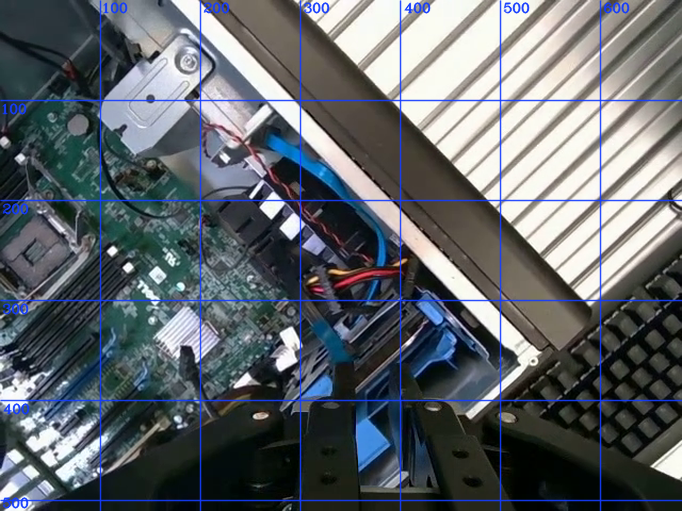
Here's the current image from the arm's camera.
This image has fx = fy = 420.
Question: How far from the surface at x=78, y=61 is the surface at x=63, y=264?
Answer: 7.1 inches

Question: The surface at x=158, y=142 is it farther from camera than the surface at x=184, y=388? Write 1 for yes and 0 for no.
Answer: 0

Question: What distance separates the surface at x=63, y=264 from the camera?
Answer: 15.0 inches

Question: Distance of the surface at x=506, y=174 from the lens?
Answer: 15.3 inches

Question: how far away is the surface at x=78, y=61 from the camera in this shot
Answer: 14.4 inches

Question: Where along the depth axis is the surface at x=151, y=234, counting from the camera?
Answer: 15.1 inches

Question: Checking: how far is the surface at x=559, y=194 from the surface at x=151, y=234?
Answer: 15.0 inches

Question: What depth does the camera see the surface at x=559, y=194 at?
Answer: 15.3 inches

